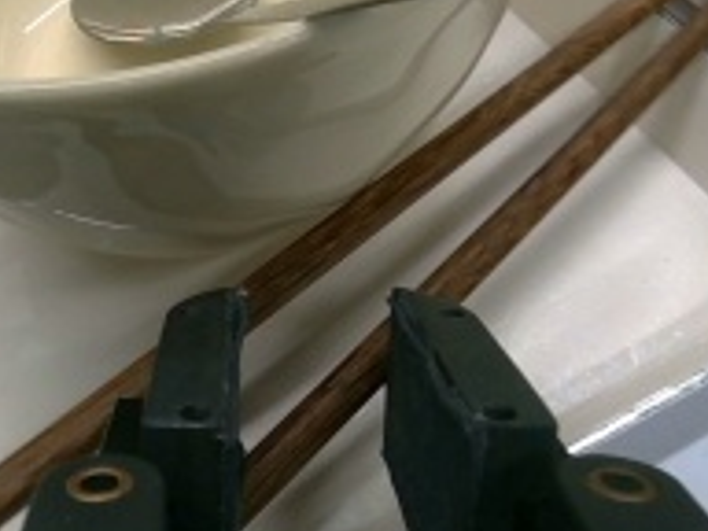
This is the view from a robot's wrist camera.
The camera sees the bowl at (5, 38) at a depth of 15.1 cm.
The chopsticks at (510, 226) lies at roughly 13.8 cm from the camera.
The distance from the camera to the spot at (16, 64) is 15.2 cm.
The spot at (588, 499) sits 6.7 cm from the camera.
The camera sees the spot at (38, 112) at a depth of 7.8 cm.
From the viewpoint of this photo, the spot at (473, 484) is 7.2 cm away.
From the chopsticks at (510, 226) to the bowl at (5, 38) it is 10.2 cm.
